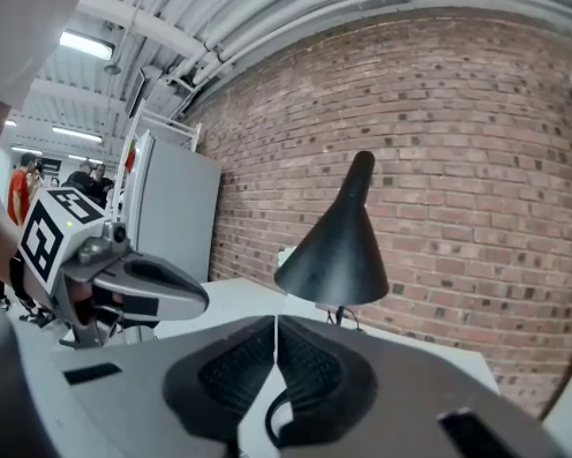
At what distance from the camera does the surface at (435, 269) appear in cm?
52.4 cm
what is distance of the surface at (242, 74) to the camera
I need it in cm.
132.0 cm
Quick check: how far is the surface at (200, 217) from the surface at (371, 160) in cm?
107.2 cm
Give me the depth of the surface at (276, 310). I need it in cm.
70.5 cm
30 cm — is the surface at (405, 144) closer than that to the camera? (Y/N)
N
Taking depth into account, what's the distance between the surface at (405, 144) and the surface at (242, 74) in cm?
163.2 cm
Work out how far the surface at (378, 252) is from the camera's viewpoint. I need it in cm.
20.1 cm
